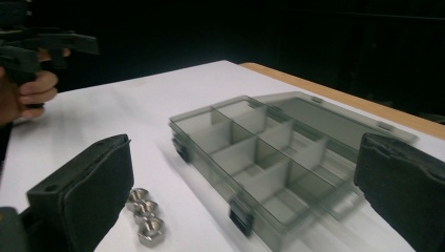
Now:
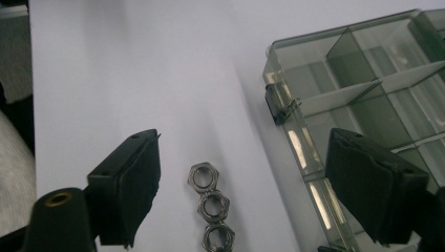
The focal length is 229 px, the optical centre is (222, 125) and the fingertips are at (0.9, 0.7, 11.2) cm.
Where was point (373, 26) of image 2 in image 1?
[226, 105]
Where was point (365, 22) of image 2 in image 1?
[220, 103]
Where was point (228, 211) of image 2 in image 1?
[157, 210]
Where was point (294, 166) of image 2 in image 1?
[204, 181]
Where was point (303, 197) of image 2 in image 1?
[213, 194]
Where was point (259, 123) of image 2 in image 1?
[176, 166]
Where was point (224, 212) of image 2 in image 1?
[154, 208]
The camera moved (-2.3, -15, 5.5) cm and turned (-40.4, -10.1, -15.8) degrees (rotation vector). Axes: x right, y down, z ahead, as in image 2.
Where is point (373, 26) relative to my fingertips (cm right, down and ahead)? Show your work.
Same point in image 1: (226, 105)
Lens distortion: small
Without the rotation = (226, 105) rotated by (40.4, 10.1, 15.8) degrees = (316, -98)
Parallax in y = -98 - 26 = -124 px
Pixels from centre = -98 - 125 = -223 px
Depth = (focal length * move down - pixels from centre * move ahead) / parallax = (229 * (-15) - (-223) * 5.5) / (-124) = (-3435 - (-1226.5)) / (-124) = -2208.5 / (-124) = 17.8 cm
Right of the camera ≈ 11.9 cm
Down from the camera ≈ -7.8 cm
Offset = (right, down, depth) - fingertips = (11.9, -7.8, 17.8) - (0.9, 0.7, 11.2) = (11.0, -8.5, 6.6) cm
Would closing now pinch that exact spot? no
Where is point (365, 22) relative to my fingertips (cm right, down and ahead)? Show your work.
Same point in image 1: (220, 103)
Lens distortion: small
Without the rotation = (220, 103) rotated by (40.4, 10.1, 15.8) degrees = (309, -104)
Parallax in y = -104 - 22 = -126 px
Pixels from centre = -104 - 125 = -229 px
Depth = (focal length * move down - pixels from centre * move ahead) / parallax = (229 * (-15) - (-229) * 5.5) / (-126) = (-3435 - (-1259.5)) / (-126) = -2175.5 / (-126) = 17.3 cm
Right of the camera ≈ 11.0 cm
Down from the camera ≈ -7.9 cm
Offset = (right, down, depth) - fingertips = (11.0, -7.9, 17.3) - (0.9, 0.7, 11.2) = (10.1, -8.6, 6.1) cm
Would closing now pinch that exact spot? no
